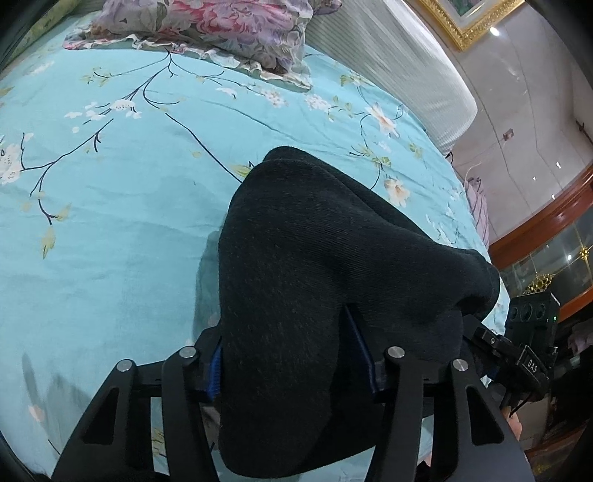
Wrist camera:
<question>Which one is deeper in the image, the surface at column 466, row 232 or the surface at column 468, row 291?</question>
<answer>The surface at column 466, row 232.</answer>
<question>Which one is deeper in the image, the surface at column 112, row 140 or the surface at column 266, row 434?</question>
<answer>The surface at column 112, row 140.</answer>
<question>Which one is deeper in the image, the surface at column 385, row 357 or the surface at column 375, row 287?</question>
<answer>The surface at column 375, row 287.</answer>
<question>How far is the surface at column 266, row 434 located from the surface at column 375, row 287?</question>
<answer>About 8.5 cm.</answer>
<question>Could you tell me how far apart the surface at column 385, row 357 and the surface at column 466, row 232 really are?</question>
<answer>About 53.5 cm.</answer>
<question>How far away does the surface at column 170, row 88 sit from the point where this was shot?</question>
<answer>About 17.6 cm.</answer>
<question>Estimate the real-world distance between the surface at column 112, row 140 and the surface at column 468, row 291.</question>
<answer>About 28.1 cm.</answer>
